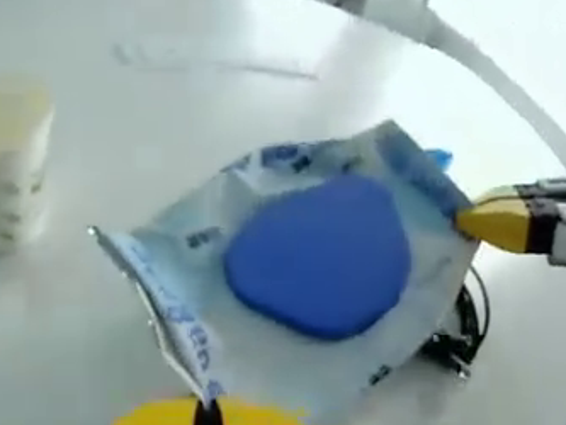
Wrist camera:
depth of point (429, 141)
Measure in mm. I'd say 525 mm.
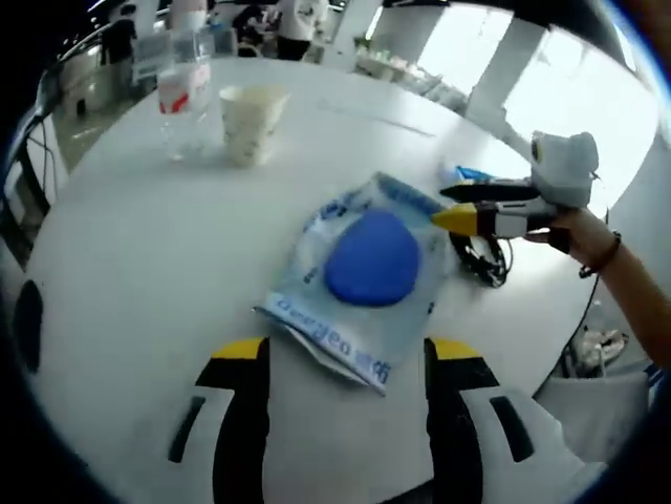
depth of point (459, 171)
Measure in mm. I'd say 316 mm.
